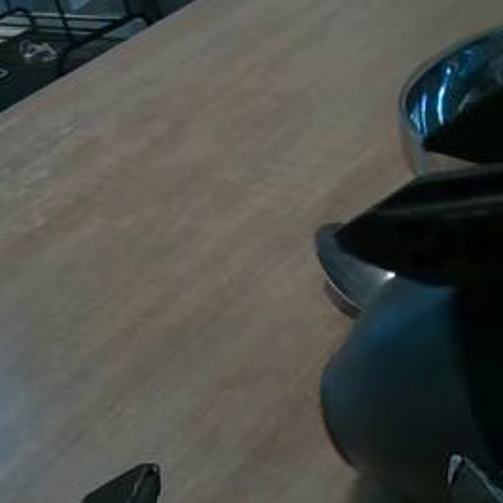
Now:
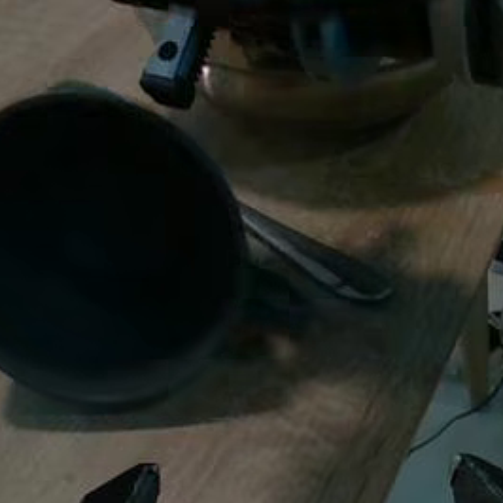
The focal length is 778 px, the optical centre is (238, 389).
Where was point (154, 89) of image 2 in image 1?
moved
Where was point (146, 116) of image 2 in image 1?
moved
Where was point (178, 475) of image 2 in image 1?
out of view
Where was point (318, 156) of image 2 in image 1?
out of view
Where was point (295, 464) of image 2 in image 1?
out of view
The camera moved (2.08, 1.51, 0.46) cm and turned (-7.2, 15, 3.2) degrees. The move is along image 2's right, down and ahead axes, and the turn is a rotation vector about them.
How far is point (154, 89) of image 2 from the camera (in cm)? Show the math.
Match in image 1: it moved, so can't triangulate
Depth ≈ 21.1 cm
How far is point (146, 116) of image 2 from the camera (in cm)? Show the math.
Match in image 1: it moved, so can't triangulate
Depth ≈ 22.5 cm
